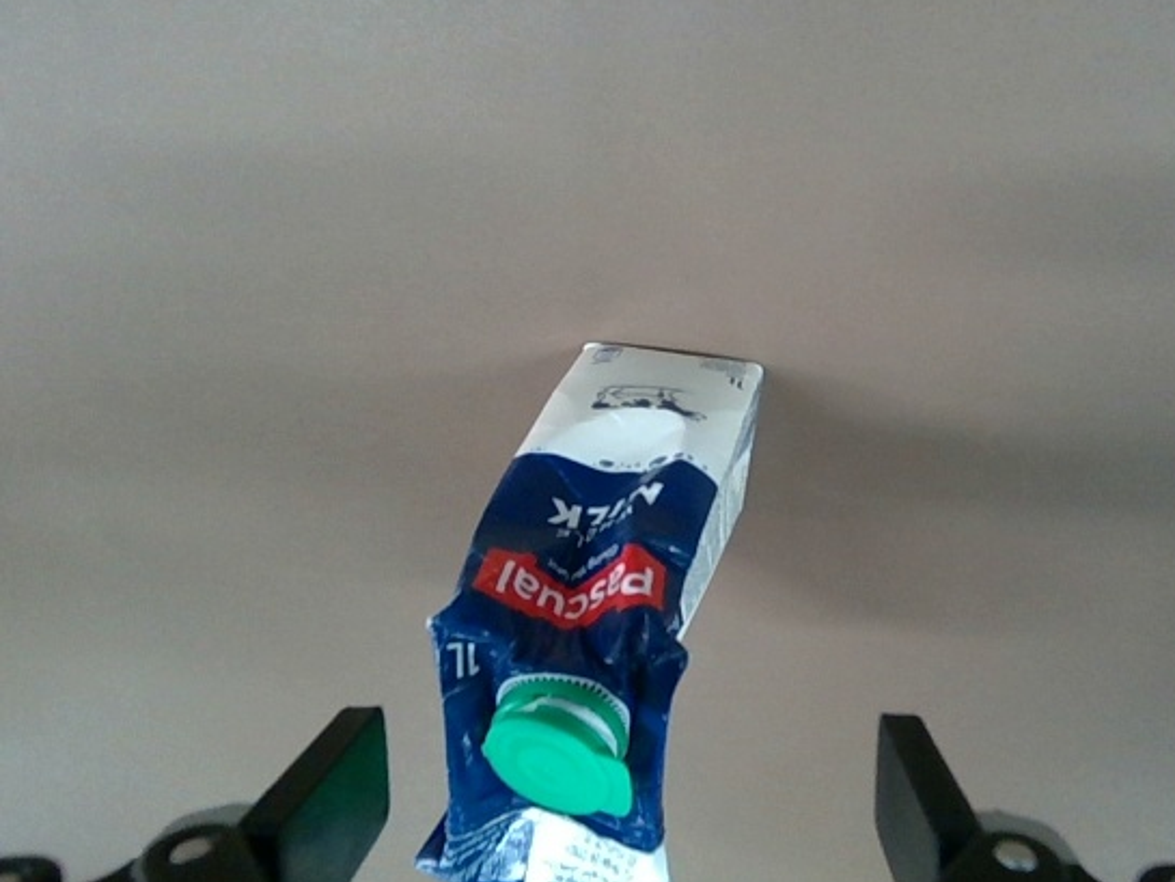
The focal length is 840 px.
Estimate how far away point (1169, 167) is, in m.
0.287
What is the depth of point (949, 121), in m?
0.293
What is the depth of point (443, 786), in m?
0.478
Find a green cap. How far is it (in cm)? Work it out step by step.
Pixel: (557, 734)
Opposite edges: (486, 741), (626, 747)
Apparent span = sqrt((626 - 486)^2 + (747 - 741)^2) = 140 px
True span: about 3.1 cm
Depth = focal length * true span / apparent span = 840 * 3.1 / 140 = 18.6 cm
